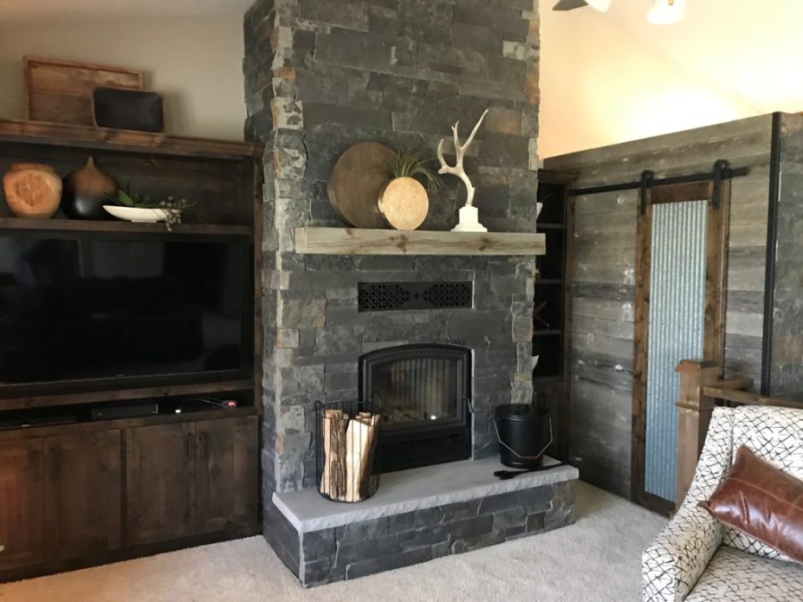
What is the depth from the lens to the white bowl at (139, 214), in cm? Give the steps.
Edge pixels: (103, 209), (167, 213)
Physical size parallel to the image plane ≈ 32.2 cm
Size in pixels = √((167 - 103)² + (213 - 209)²) = 64 px
Focal length ≈ 680 px
Depth = focal length × physical size / size in pixels = 680 × 32.2 / 64 = 342.1 cm
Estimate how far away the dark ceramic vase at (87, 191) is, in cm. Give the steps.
Edge pixels: (89, 156), (89, 219)
Physical size parallel to the image plane ≈ 31.5 cm
Size in pixels = 219 - 156 = 63 px
Depth = focal length × physical size / size in pixels = 680 × 31.5 / 63 = 340.0 cm
